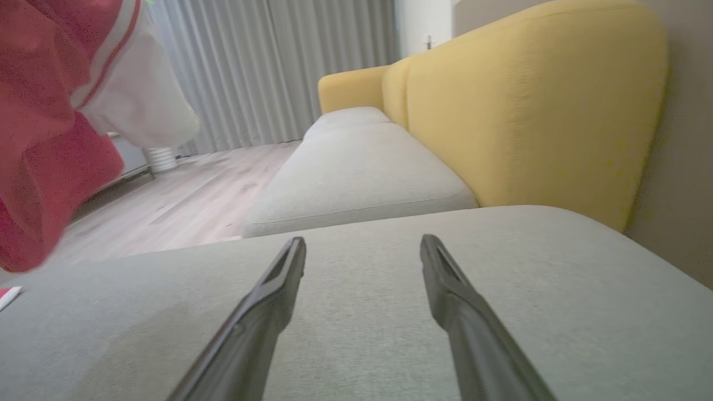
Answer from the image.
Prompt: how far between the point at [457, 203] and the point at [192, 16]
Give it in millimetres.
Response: 3951

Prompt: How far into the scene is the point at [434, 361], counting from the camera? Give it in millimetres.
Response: 214

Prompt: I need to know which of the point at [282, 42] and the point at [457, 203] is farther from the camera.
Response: point at [282, 42]

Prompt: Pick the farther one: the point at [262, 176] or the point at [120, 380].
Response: point at [262, 176]

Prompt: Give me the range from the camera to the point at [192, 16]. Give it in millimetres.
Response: 3276

